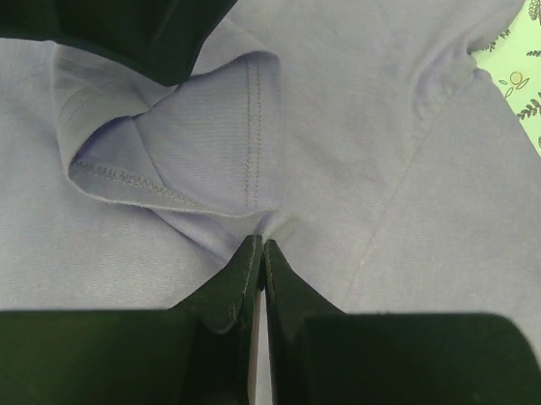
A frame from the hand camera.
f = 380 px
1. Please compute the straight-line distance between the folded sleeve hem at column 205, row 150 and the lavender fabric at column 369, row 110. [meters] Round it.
Estimated: 0.09 m.
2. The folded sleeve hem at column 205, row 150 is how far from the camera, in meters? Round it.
That's 0.19 m.
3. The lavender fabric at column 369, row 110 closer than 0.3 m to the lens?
Yes.
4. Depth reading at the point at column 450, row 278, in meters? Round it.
Approximately 0.21 m.
